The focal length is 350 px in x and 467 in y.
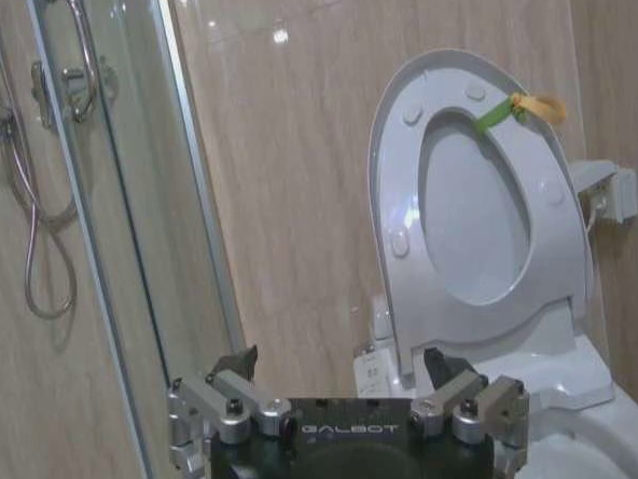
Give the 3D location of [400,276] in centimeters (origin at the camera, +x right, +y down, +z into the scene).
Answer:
(15.1, 5.2, 64.9)

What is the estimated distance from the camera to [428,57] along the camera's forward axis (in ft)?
2.485

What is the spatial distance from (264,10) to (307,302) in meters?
0.630

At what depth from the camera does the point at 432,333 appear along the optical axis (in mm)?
640

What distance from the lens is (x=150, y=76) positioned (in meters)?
0.852

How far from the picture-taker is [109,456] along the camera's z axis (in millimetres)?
1056

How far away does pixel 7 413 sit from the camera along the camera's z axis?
1055 mm

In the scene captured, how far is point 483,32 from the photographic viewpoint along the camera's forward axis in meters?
0.968

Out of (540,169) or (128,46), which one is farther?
(128,46)

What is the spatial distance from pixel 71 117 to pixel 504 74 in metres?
0.803

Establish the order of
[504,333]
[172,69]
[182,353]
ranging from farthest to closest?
[172,69], [182,353], [504,333]

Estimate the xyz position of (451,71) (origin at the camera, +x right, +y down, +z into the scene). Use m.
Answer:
(0.279, -0.266, 0.737)

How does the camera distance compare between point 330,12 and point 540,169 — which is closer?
point 540,169

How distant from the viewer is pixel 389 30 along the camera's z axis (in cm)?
98.1

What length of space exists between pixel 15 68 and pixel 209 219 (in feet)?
2.122

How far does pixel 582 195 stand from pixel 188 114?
1.082 metres

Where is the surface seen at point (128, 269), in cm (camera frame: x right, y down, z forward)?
(-30.3, 3.5, 56.1)

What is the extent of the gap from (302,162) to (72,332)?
2.567 ft

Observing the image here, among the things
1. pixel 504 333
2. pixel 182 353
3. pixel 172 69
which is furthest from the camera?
pixel 172 69

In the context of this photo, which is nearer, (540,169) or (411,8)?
(540,169)

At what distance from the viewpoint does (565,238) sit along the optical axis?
0.624 meters

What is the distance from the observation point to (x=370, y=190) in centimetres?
71.7

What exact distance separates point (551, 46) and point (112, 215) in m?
1.116
